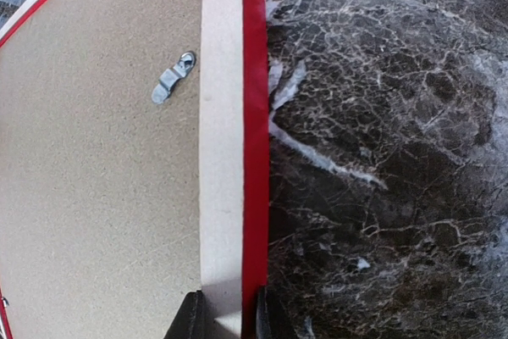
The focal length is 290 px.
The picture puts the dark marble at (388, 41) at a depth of 3.2 in.
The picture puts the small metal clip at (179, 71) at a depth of 4.4 in.
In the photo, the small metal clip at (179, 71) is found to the left of the gripper.
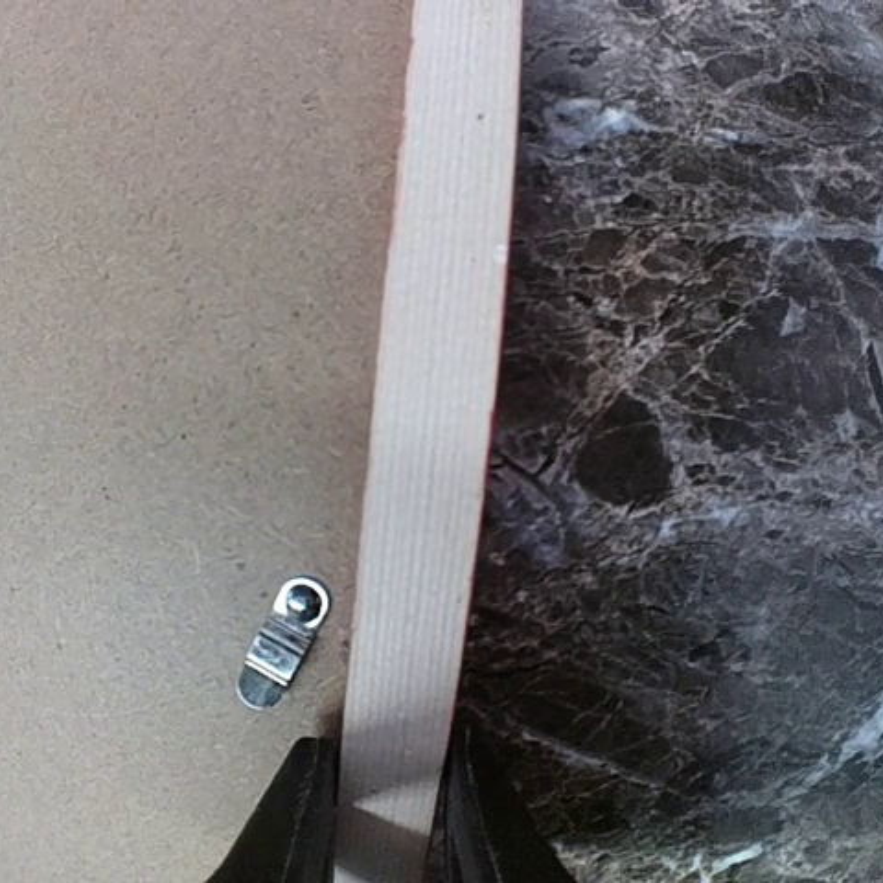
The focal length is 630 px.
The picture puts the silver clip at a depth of 4.1 in.
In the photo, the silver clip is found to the left of the gripper.
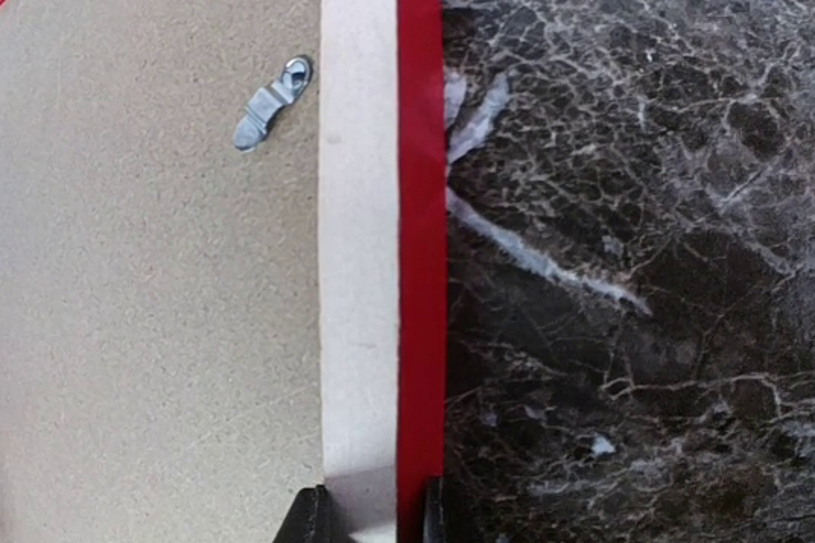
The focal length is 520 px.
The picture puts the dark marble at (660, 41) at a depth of 3.1 in.
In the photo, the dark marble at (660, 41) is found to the right of the gripper.
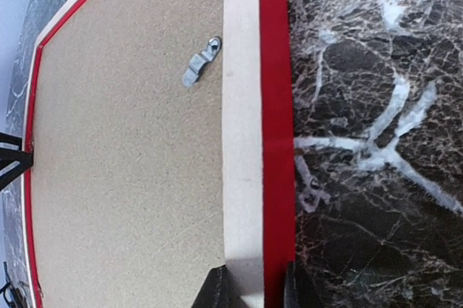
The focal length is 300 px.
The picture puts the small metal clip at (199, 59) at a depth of 4.9 in.
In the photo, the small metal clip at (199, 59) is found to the left of the gripper.
